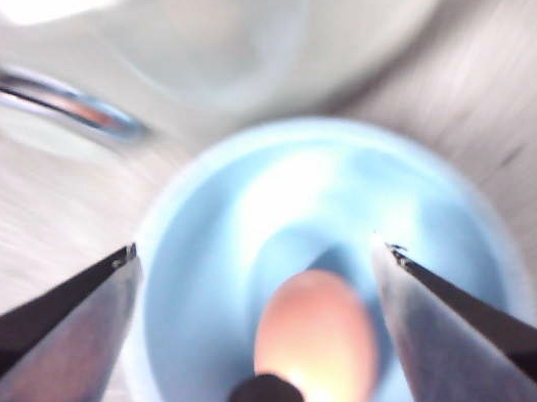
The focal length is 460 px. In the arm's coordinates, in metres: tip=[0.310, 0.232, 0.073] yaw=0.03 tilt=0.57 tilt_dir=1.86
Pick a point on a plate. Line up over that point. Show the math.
Plate: at (231, 229)
Where the gripper would land: (278, 254)
Gap right in the image ≈ -0.016 m
Gap up in the image ≈ 0.008 m
Image right, in the arm's axes = (cos(yaw), sin(yaw)) = (cos(0.03), sin(0.03)) = (1.000, 0.030)
Image up, in the arm's axes = (-sin(yaw), cos(yaw)) = (-0.030, 1.000)
Move = gap right × image right + gap up × image up = -0.016 × (1.000, 0.030) + 0.008 × (-0.030, 1.000) = (-0.016, 0.008) m
New position = tip + move = (0.310, 0.232) + (-0.016, 0.008) = (0.294, 0.240) m
Length of the move = √((-0.016)² + 0.008²) = 0.018 m
Lined up before the move (within 0.02 m)? 0.018 < 0.02, so yes
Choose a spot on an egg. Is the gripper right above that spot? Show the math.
Egg: at (319, 337)
Where the gripper would land: (278, 254)
Gap right in the image ≈ 0.016 m
Gap up in the image ≈ -0.027 m
Image right, in the arm's axes = (cos(yaw), sin(yaw)) = (cos(0.03), sin(0.03)) = (1.000, 0.030)
Image up, in the arm's axes = (-sin(yaw), cos(yaw)) = (-0.030, 1.000)
Move = gap right × image right + gap up × image up = 0.016 × (1.000, 0.030) + (-0.027) × (-0.030, 1.000) = (0.017, -0.027) m
New position = tip + move = (0.310, 0.232) + (0.017, -0.027) = (0.327, 0.205) m
Length of the move = √(0.017² + (-0.027)²) = 0.032 m
Lined up (within 0.02 m)? 0.032 ≥ 0.02, so no
